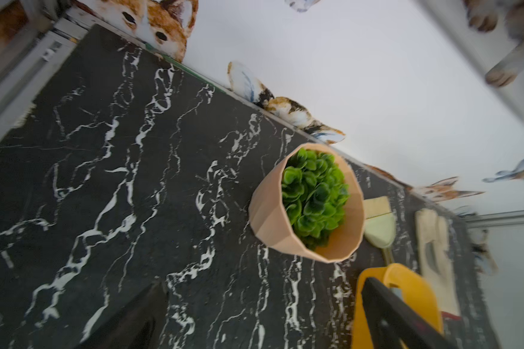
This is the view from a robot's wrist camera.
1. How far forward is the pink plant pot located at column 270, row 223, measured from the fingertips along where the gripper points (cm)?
12.6 centimeters
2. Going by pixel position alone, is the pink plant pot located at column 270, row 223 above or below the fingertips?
Above
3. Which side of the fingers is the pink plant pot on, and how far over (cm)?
Right: 0.3 centimeters
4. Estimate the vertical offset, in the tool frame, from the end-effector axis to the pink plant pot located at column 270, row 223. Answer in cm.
Down: 6.7 centimeters
